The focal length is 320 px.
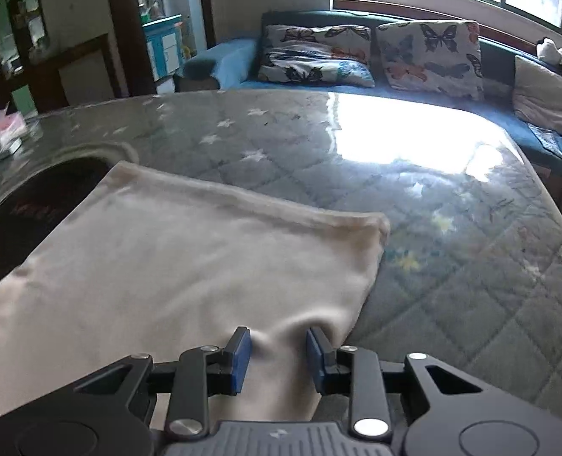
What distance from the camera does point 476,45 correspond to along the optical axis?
129.8 cm

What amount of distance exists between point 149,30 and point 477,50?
9.038ft

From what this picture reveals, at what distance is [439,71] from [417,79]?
0.156m

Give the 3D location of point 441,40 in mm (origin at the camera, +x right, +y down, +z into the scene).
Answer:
(881, -1080, 1347)

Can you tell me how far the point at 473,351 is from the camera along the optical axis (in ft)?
0.495

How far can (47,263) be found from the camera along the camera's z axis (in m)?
0.218

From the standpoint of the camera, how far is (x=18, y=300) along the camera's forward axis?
18.8 cm

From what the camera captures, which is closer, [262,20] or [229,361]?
[229,361]

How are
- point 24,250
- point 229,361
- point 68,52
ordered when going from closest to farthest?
point 229,361 < point 24,250 < point 68,52

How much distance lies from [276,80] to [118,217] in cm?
145.2

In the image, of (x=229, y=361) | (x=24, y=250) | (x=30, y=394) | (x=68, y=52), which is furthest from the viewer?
(x=68, y=52)

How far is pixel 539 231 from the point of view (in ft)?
0.725

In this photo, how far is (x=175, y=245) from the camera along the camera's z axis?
223 millimetres

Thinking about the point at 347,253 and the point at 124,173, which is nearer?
the point at 347,253

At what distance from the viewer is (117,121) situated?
0.451m

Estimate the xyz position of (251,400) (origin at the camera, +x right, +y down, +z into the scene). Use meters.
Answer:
(-0.014, 0.077, 0.125)

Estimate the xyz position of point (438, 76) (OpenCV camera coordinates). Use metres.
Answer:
(0.864, -0.868, 1.436)

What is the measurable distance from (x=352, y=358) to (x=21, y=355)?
0.735 ft

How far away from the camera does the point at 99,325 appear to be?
17.3cm

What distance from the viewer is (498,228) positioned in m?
0.227

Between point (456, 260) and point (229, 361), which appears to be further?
point (456, 260)

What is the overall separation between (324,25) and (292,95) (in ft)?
5.033

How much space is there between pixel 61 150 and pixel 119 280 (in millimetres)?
355
